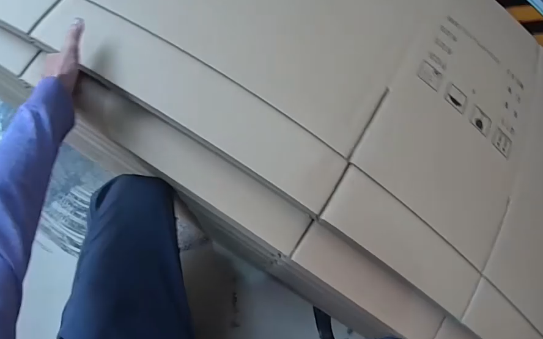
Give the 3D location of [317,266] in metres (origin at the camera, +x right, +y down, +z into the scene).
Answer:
(0.070, 0.140, 0.537)

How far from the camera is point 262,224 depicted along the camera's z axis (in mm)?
543

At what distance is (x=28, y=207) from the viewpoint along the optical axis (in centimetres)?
31.0

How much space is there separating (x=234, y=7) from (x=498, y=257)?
0.599 meters

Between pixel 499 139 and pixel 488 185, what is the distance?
0.331ft

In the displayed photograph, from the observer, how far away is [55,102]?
0.408 meters

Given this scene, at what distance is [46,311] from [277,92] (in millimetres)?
622

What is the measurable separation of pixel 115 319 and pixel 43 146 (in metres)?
0.243

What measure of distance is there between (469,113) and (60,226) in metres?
0.838

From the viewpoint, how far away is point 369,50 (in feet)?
1.936

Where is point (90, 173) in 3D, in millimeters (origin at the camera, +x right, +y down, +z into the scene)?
(-392, 4, 751)

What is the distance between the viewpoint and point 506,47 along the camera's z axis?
69.3cm

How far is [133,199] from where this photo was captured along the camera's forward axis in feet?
1.739

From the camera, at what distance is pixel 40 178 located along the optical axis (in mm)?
347

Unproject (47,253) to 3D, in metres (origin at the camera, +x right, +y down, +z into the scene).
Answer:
(-0.469, 0.172, 0.674)

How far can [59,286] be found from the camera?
25.56 inches

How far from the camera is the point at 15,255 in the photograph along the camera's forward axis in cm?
25.4
